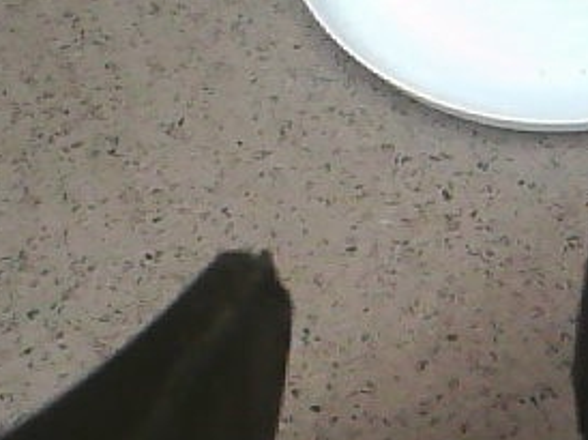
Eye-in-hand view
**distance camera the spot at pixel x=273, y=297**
About 12.0 cm.

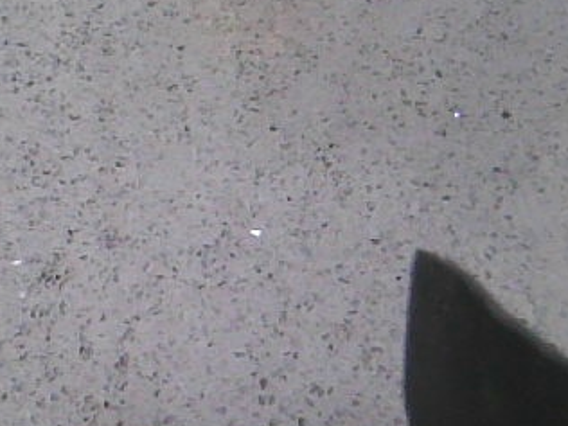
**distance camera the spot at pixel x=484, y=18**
About 34.8 cm.

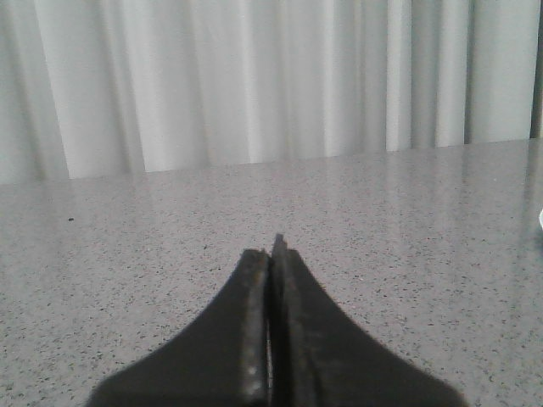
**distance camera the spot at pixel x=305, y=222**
About 44.1 cm.

